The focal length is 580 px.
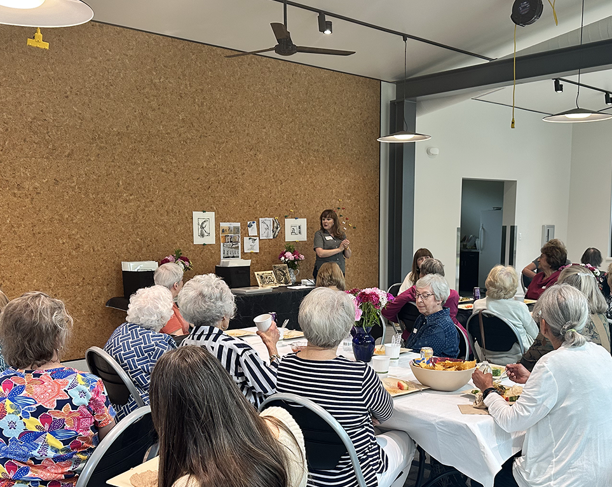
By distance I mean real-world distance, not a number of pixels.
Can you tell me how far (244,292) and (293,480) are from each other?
4.76 m

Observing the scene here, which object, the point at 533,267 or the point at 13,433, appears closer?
the point at 13,433

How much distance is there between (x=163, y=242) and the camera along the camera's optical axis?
236 inches

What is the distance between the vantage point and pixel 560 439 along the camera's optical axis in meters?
2.07

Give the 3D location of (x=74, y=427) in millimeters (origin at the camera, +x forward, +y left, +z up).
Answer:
(1899, 743, -592)

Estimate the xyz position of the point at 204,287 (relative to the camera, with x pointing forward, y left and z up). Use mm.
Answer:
(2582, 447, -195)

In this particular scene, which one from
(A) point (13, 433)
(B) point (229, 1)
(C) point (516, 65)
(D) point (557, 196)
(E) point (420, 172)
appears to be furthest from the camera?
(D) point (557, 196)

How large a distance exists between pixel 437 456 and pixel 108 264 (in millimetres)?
4146

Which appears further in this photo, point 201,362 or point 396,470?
point 396,470

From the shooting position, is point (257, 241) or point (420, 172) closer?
point (257, 241)

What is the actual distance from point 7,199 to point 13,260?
52cm

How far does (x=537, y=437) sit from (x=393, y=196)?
19.9 feet

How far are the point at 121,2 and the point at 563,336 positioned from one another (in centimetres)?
462

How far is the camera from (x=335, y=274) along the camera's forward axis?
158 inches

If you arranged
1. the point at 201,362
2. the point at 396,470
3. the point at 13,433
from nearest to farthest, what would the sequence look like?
the point at 201,362 → the point at 13,433 → the point at 396,470

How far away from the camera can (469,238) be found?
32.8 ft

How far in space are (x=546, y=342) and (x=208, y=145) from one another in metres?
4.33

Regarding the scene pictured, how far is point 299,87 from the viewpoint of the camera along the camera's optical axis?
23.2 feet

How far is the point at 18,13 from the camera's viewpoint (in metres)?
2.72

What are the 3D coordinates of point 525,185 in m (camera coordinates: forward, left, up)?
(10.23, -3.92, 1.04)

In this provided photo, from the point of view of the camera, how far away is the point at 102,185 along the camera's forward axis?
557 centimetres

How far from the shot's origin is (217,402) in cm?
126

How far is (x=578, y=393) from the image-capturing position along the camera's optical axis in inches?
79.7
